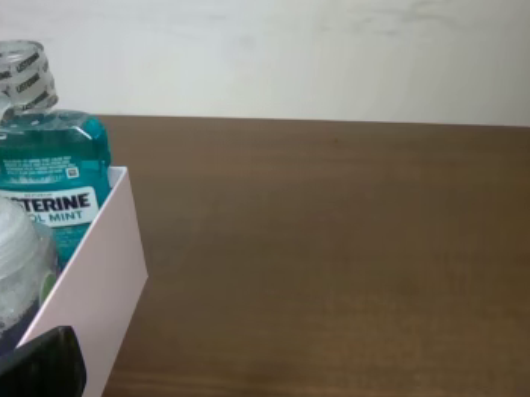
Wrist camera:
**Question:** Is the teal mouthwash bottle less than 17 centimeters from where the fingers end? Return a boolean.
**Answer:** false

